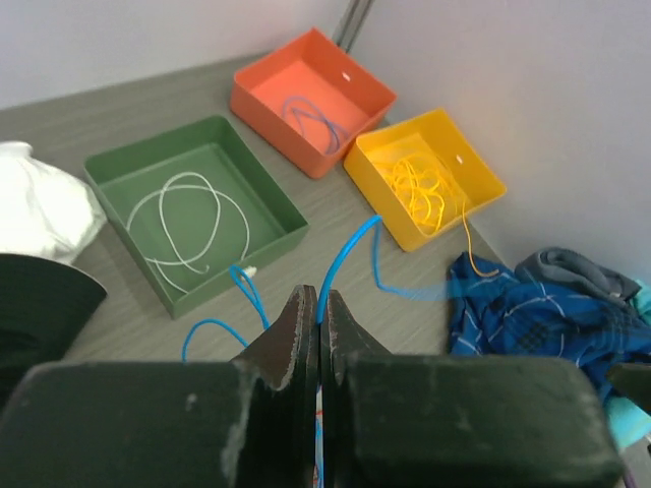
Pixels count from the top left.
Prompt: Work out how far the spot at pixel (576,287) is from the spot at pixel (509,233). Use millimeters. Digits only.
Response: 175

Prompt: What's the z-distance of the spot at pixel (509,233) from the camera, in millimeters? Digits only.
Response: 684

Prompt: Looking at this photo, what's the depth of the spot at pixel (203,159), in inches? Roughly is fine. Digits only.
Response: 22

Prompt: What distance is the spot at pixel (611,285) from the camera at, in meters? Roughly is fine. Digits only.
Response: 0.52

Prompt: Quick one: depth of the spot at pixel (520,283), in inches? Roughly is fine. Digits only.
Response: 22

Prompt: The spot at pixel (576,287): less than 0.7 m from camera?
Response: yep

